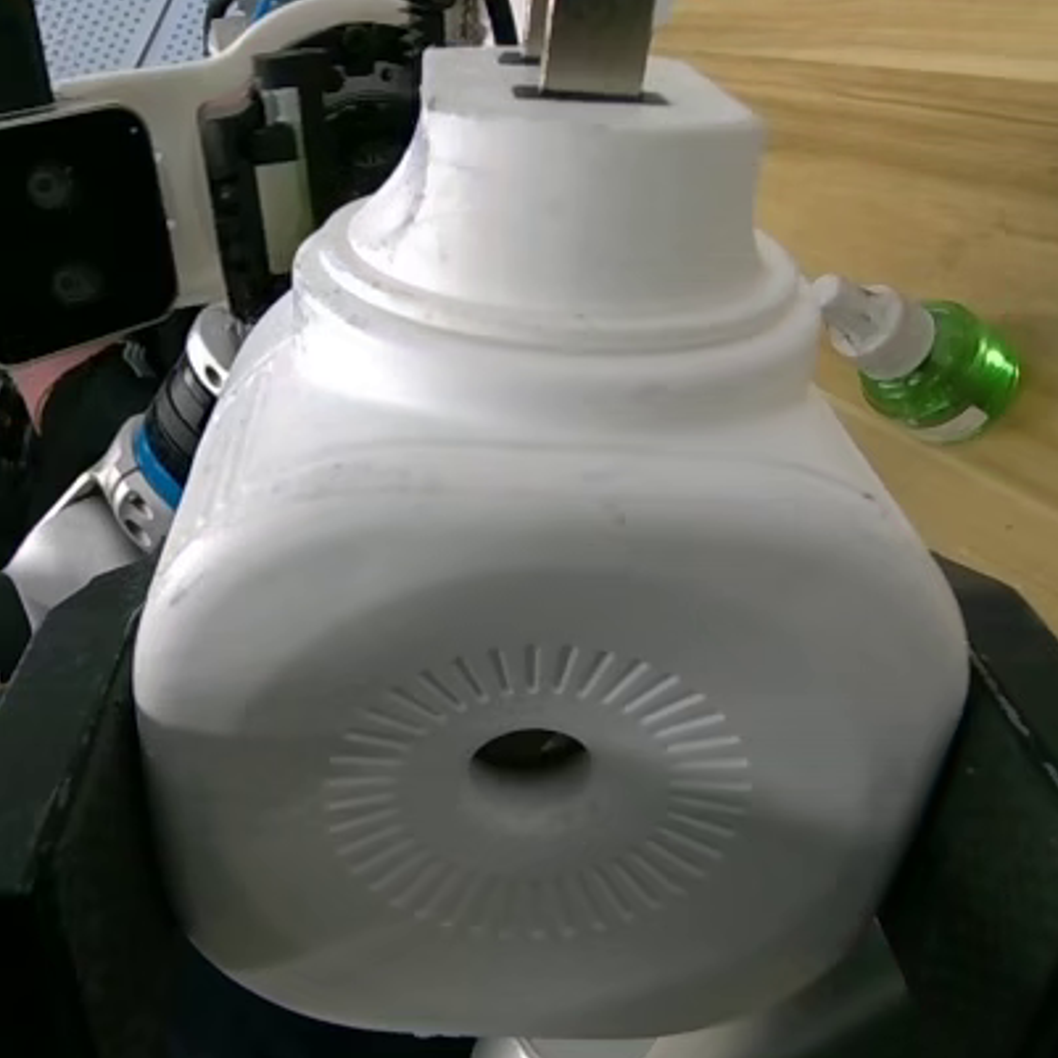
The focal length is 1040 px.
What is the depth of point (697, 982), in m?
0.082
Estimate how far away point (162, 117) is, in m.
0.189
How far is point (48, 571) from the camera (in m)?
0.338
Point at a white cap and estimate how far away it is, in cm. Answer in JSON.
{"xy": [879, 328], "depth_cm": 33.1}
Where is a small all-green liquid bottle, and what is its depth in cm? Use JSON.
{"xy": [937, 370], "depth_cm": 33.8}
